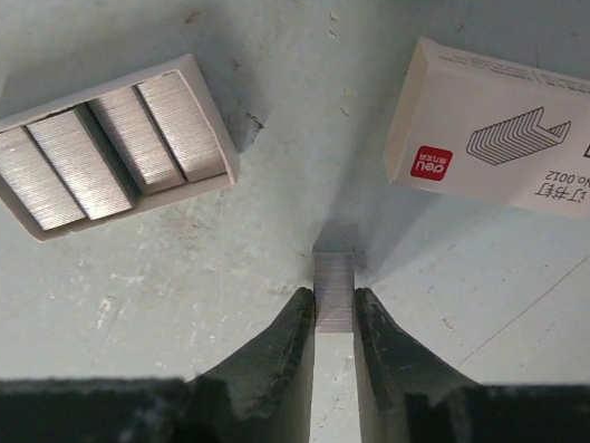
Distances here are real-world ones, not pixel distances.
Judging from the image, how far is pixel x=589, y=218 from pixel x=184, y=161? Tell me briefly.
Just about 11.9 cm.
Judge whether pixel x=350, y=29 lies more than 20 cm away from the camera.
No.
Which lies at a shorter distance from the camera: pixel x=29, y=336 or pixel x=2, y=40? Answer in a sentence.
Pretty sure it's pixel x=2, y=40.
